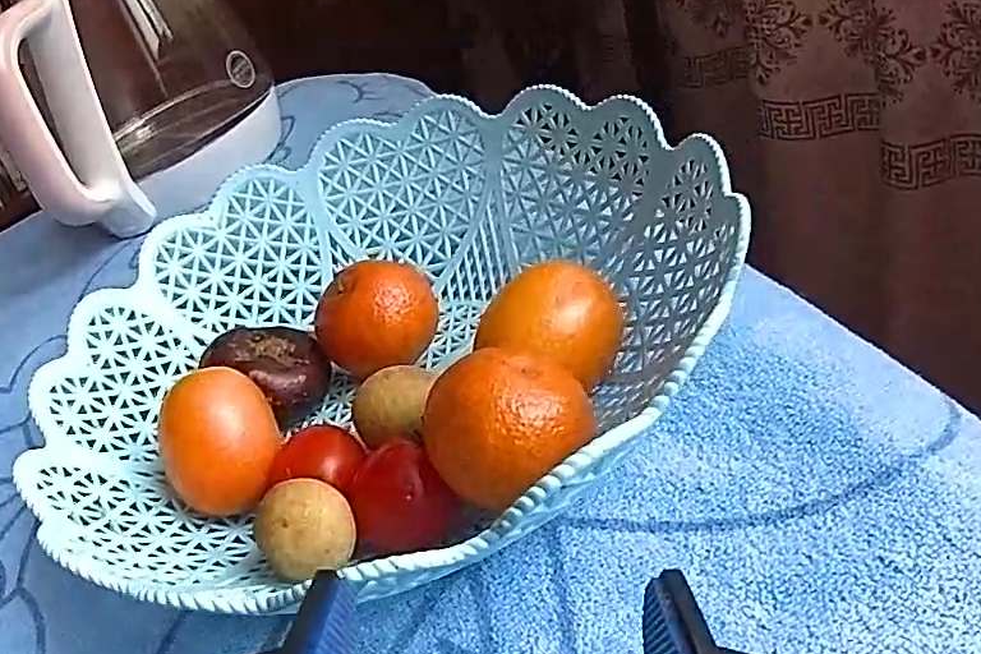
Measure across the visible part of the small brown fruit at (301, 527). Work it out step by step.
Physical span ≈ 2.4 cm
Edges: (256, 543), (351, 510)
Span in the image = √((351 − 256)² + (543 − 510)²) = 101 px
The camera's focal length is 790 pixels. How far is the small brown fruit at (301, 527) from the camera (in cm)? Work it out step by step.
Depth = focal length × physical span ÷ span in the image = 790 × 2.4 ÷ 101 = 18.8 cm
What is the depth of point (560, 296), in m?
0.207
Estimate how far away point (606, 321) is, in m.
0.208
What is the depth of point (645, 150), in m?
0.236
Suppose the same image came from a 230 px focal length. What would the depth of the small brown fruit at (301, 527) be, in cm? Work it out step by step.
Depth = focal length × physical span ÷ span in the image = 230 × 2.4 ÷ 101 = 5.5 cm
